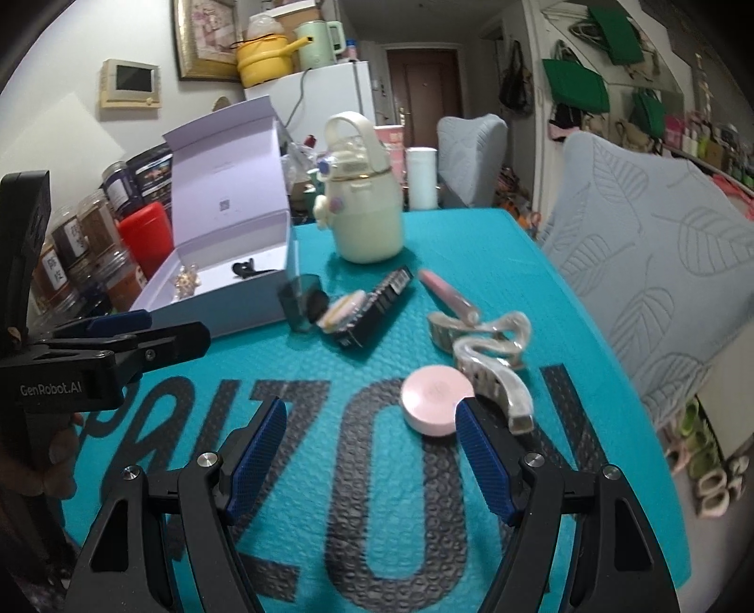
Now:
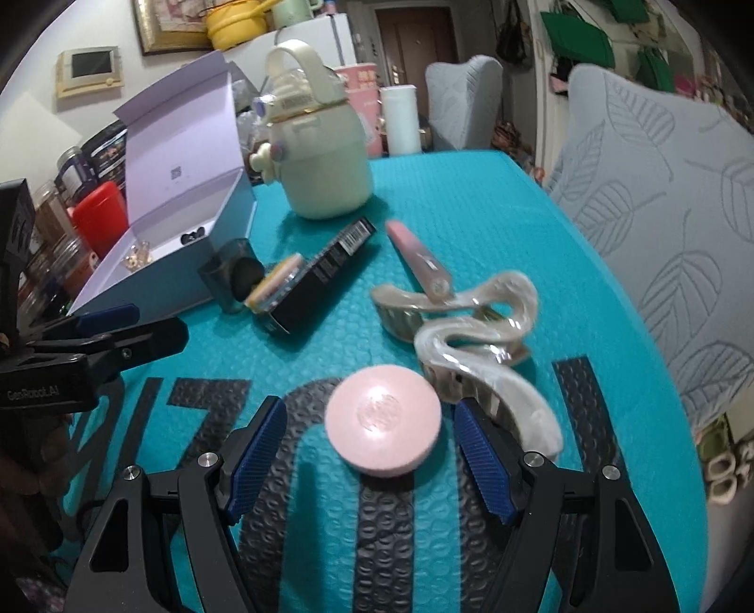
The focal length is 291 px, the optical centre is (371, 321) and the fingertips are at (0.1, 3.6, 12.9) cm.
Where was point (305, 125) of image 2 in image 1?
[361, 188]
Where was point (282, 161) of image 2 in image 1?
[339, 214]
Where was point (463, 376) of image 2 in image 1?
[480, 369]
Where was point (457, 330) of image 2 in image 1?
[480, 343]
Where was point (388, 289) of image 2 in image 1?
[438, 315]
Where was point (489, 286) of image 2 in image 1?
[503, 320]
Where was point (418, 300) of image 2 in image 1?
[458, 323]
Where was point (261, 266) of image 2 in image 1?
[327, 298]
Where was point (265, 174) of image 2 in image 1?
[320, 221]
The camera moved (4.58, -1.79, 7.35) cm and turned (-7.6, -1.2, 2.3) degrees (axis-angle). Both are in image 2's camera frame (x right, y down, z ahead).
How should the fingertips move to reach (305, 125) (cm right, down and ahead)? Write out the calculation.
In image 1: (361, 188)
Lens distortion: too large to triangulate
Estimated depth ≈ 20.3 cm
Right of the camera ≈ -5.6 cm
Down from the camera ≈ -16.8 cm
From the fingertips = (right, down, depth) − fingertips = (-5.6, -16.8, 20.3) − (0.1, 3.6, 12.9) = (-5.7, -20.4, 7.4) cm
Between the fingers? no
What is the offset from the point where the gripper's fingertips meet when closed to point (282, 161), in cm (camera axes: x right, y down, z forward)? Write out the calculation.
In image 1: (339, 214)
Lens distortion: too large to triangulate
Estimated depth ≈ 23.1 cm
Right of the camera ≈ -8.2 cm
Down from the camera ≈ -14.9 cm
From the fingertips = (right, down, depth) − fingertips = (-8.2, -14.9, 23.1) − (0.1, 3.6, 12.9) = (-8.3, -18.5, 10.2) cm
Between the fingers? no
